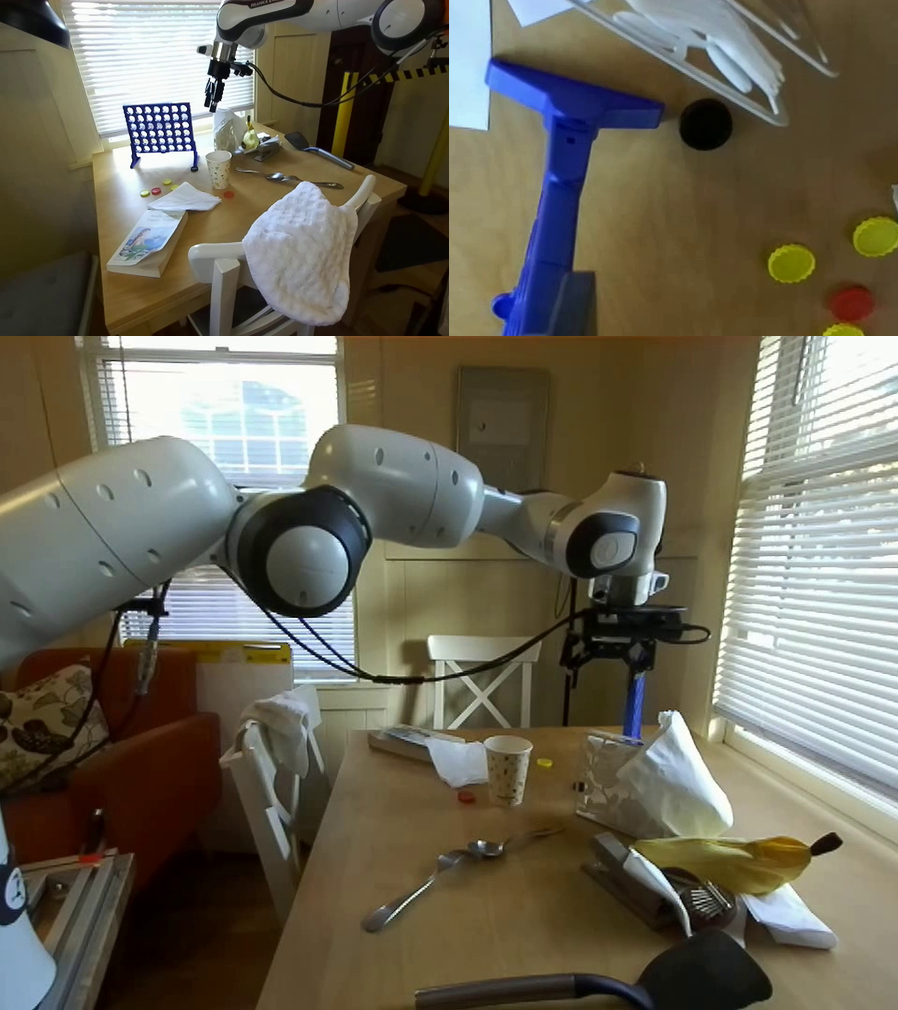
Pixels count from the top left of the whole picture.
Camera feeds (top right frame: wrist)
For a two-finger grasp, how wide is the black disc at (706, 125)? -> It's about 3.2 cm across.
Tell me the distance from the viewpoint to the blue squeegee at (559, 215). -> Approximately 29.6 cm.
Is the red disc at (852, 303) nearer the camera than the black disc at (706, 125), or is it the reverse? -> The black disc is nearer.
